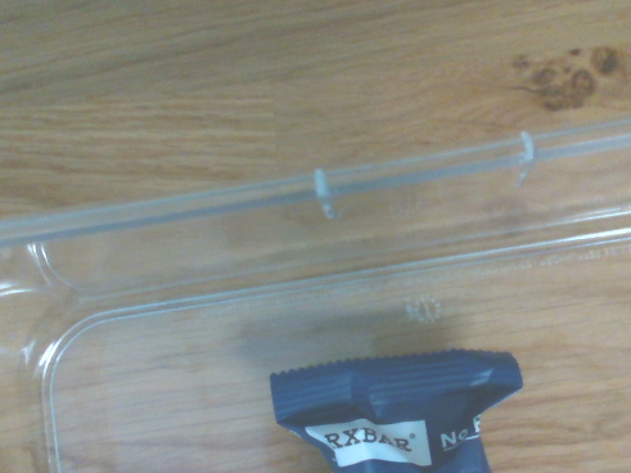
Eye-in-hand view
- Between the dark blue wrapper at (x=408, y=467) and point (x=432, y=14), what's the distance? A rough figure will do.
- 128 mm
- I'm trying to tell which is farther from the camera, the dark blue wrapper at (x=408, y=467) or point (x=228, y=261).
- Point (x=228, y=261)
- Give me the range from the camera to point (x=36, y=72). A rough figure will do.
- 236 mm
